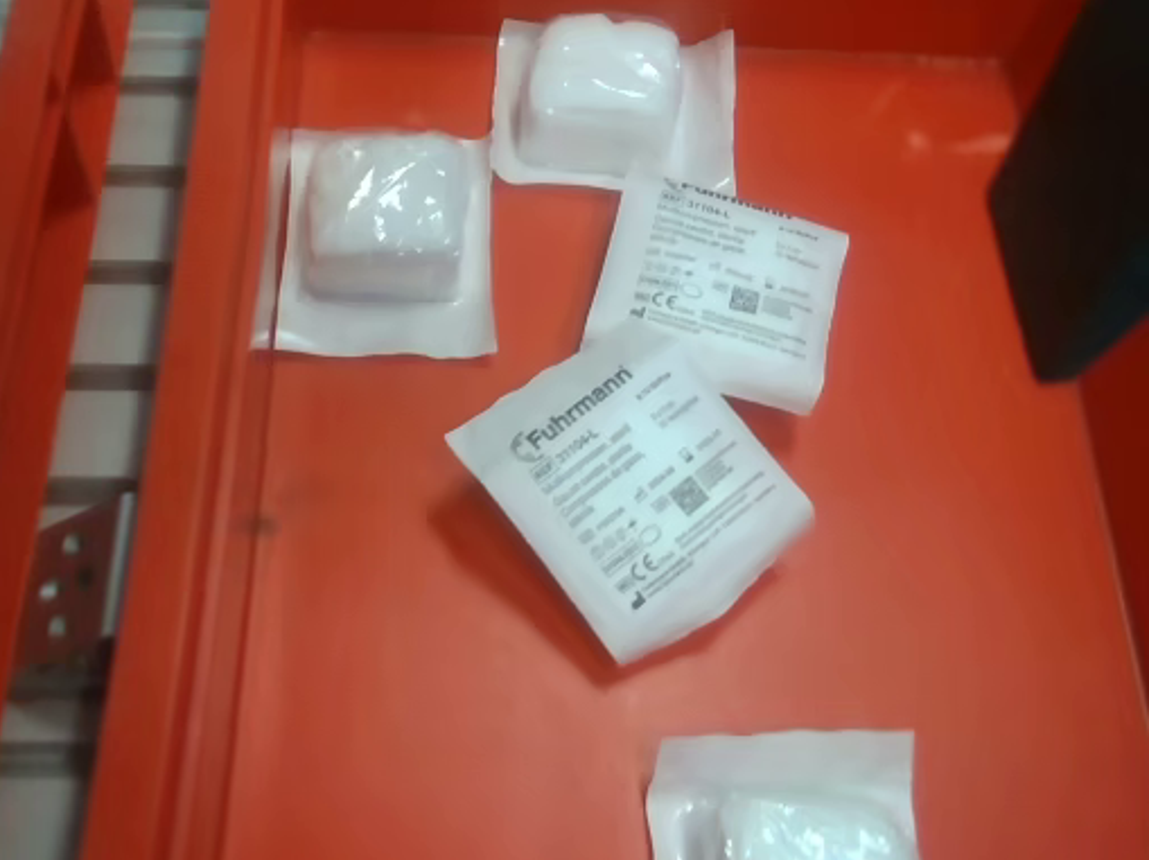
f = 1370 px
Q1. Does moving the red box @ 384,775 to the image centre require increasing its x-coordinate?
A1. yes

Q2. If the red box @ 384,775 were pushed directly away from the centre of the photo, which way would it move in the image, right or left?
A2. left

